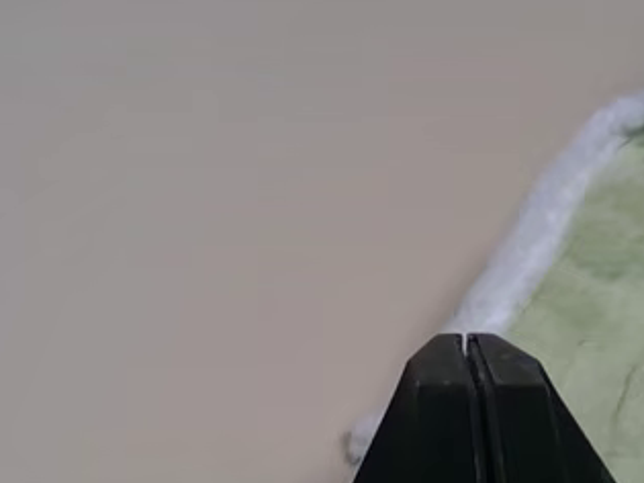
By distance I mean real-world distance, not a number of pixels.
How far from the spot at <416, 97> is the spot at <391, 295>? around 0.102 metres
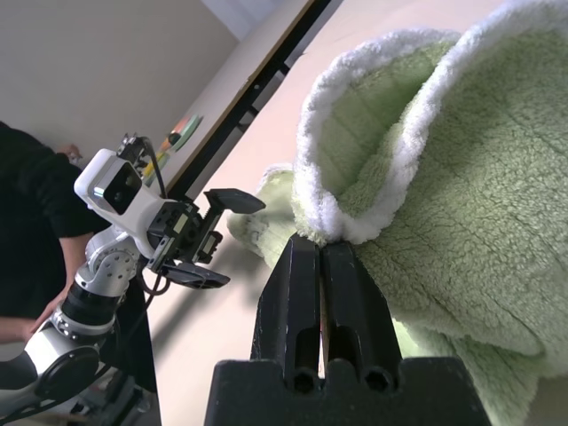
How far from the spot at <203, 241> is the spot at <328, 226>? around 0.255 metres
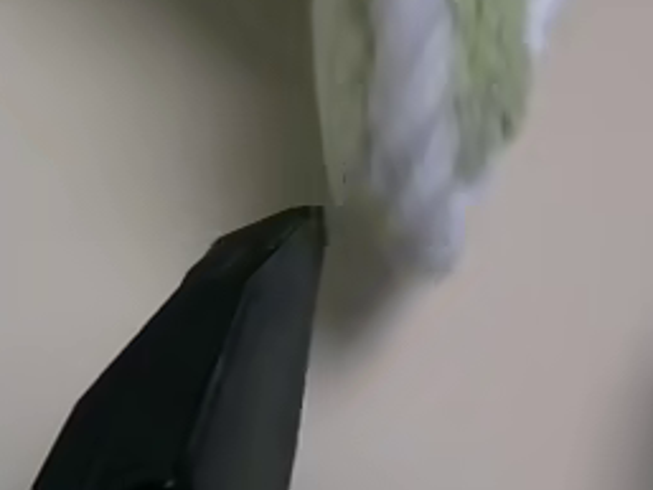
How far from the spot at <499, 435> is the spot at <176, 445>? around 0.059 metres
